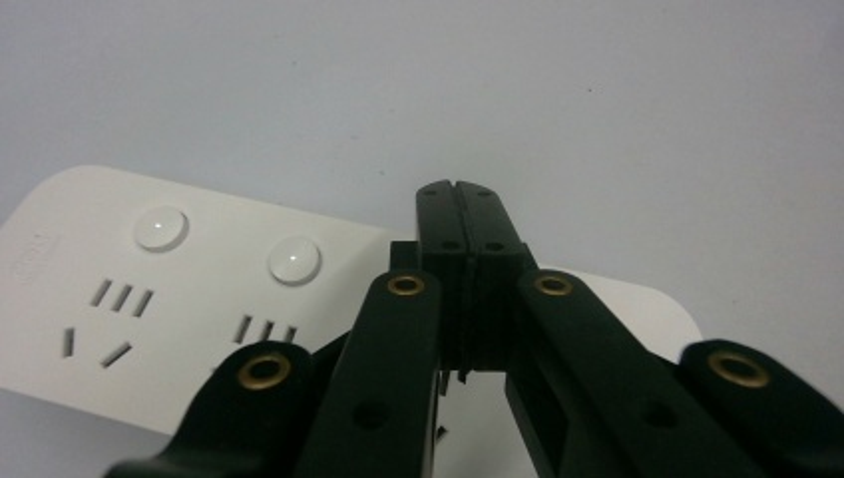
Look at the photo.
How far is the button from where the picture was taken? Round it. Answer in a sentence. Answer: I'd estimate 0.12 m.
